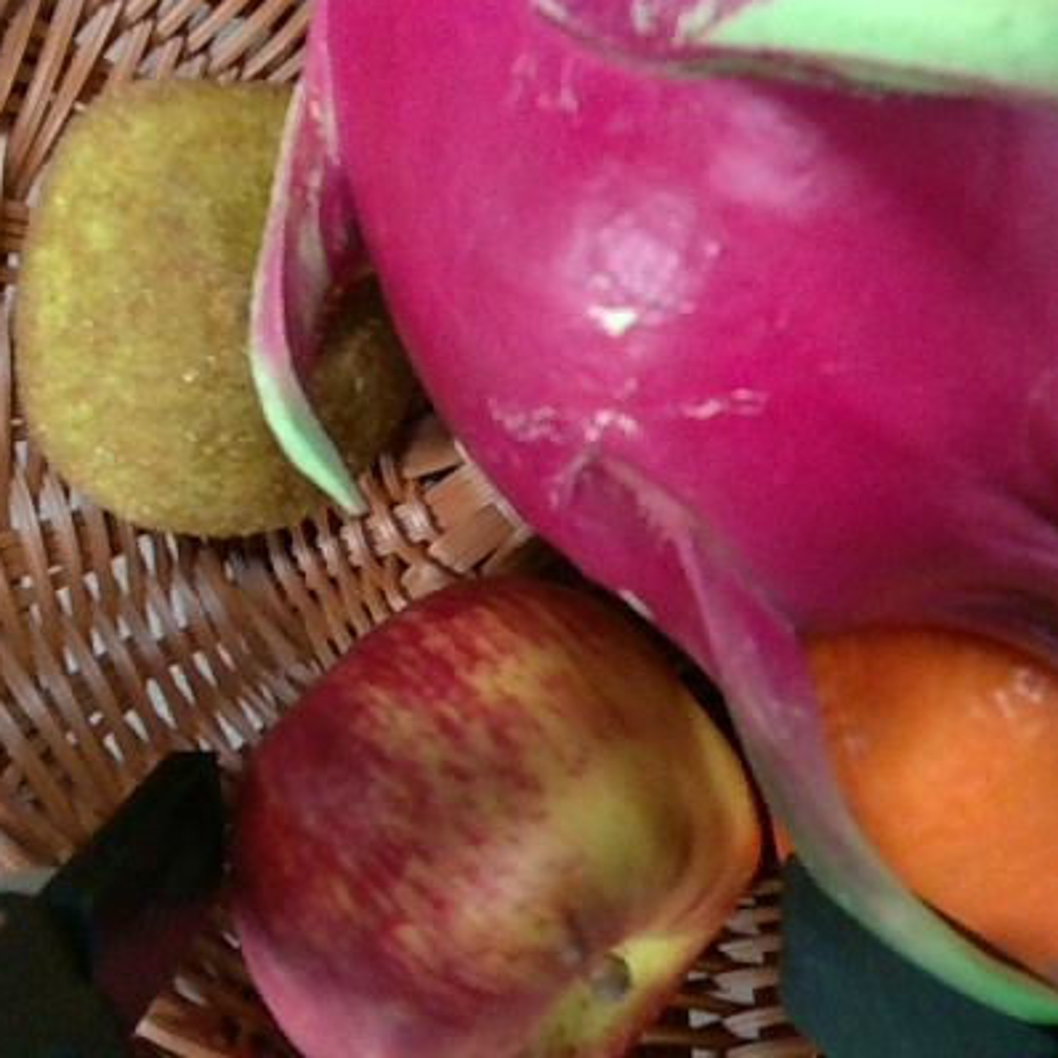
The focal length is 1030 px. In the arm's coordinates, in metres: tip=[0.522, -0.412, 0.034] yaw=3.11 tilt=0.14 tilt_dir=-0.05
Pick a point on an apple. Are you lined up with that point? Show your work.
Apple: at (495, 844)
Going straight down, the gripper lands at: (525, 820)
Offset right in the picture ≈ 0.005 m, after correcting for the viewing angle (in raw pixels, the point is left of the landing spot)
Offset up in the picture ≈ 0.018 m, after correcting for the viewing angle (in raw pixels, the point is below the landing spot)
Picture right, in the arm's axes = (cos(yaw), sin(yaw)) = (cos(3.11), sin(3.11)) = (-1.000, 0.032)
Picture up, in the arm's axes = (-sin(yaw), cos(yaw)) = (-0.032, -1.000)
Move = offset right × picture right + offset up × picture up = 0.005 × (-1.000, 0.032) + 0.018 × (-0.032, -1.000) = (-0.006, -0.018) m
New position = tip + move = (0.522, -0.412) + (-0.006, -0.018) = (0.516, -0.430) m
Distance to move = √((-0.006)² + (-0.018)²) = 0.019 m
Lined up (within 0.02 m)? 0.019 < 0.02, so yes
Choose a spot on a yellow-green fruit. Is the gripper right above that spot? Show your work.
Yellow-green fruit: at (142, 408)
Going straight down, the gripper lands at: (525, 820)
Offset right in the picture ≈ -0.044 m
Offset up in the picture ≈ 0.069 m
Picture right, in the arm's axes = (cos(yaw), sin(yaw)) = (cos(3.11), sin(3.11)) = (-1.000, 0.032)
Picture up, in the arm's axes = (-sin(yaw), cos(yaw)) = (-0.032, -1.000)
Move = offset right × picture right + offset up × picture up = -0.044 × (-1.000, 0.032) + 0.069 × (-0.032, -1.000) = (0.042, -0.070) m
New position = tip + move = (0.522, -0.412) + (0.042, -0.070) = (0.564, -0.482) m
Distance to move = √(0.042² + (-0.070)²) = 0.082 m
Lined up (within 0.02 m)? 0.082 ≥ 0.02, so no
